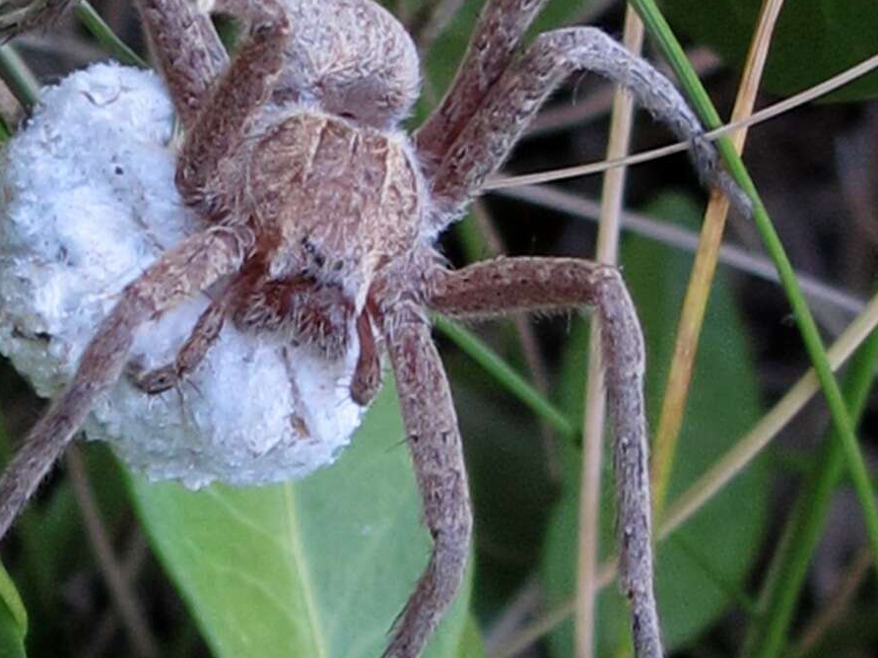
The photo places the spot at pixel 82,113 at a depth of 9.9 cm.
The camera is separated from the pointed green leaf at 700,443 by 13.5 cm.
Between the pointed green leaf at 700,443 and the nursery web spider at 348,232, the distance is 4.0 cm.
